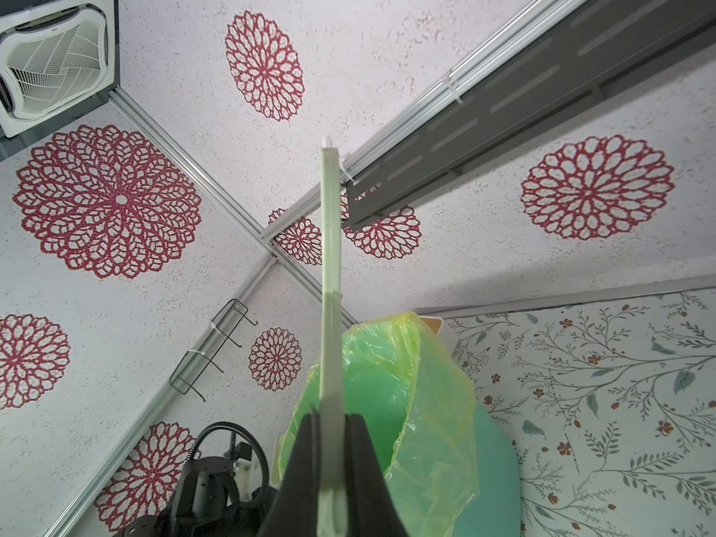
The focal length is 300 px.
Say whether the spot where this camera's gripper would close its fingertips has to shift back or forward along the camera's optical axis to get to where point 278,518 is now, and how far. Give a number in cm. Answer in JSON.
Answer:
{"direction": "back", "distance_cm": 3.6}

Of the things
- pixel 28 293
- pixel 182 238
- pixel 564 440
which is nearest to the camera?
pixel 564 440

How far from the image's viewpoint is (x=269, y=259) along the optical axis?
0.926m

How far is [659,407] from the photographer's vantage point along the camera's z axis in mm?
397

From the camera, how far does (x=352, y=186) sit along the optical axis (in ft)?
1.925

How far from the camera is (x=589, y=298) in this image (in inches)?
21.72

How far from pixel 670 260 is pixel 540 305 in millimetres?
186

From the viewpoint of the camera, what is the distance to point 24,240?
0.591 metres

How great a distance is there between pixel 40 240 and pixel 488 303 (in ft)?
3.341

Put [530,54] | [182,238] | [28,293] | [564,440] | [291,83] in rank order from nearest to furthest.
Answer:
[530,54] → [564,440] → [291,83] → [28,293] → [182,238]

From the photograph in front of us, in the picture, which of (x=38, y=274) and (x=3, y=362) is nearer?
(x=3, y=362)

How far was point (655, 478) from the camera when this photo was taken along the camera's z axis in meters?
0.362

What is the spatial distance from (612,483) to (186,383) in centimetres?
80.3

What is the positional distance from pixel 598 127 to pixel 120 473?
1041 mm

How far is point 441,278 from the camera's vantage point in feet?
2.413

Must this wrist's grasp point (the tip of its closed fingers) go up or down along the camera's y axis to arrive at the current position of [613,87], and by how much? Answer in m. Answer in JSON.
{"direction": "up", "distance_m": 0.202}

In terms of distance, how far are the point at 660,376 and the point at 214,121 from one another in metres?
0.897

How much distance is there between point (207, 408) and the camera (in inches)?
29.76

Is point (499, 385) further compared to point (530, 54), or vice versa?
point (499, 385)

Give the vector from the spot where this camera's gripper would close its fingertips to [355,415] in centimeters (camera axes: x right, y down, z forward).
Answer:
(0.7, -0.8, -0.6)

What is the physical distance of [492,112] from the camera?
1.232ft

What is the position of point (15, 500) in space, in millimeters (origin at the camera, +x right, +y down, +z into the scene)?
(-645, 410, 523)

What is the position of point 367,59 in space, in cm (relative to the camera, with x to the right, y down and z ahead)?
(1.2, -29.6, 44.9)

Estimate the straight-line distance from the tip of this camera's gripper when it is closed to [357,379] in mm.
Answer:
406

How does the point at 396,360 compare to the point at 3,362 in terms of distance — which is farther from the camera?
the point at 3,362

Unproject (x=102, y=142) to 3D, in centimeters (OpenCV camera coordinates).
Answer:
(-66.0, -30.3, 71.5)

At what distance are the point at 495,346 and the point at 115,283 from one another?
0.862m
